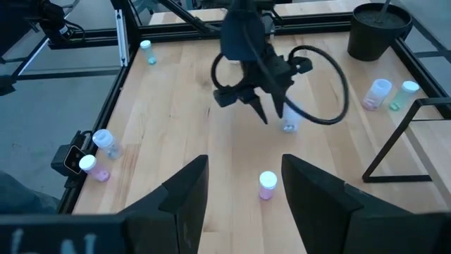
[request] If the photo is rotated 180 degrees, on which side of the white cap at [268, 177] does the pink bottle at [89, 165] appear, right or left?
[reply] right
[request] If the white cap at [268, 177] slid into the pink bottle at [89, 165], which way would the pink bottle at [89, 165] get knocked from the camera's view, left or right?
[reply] left
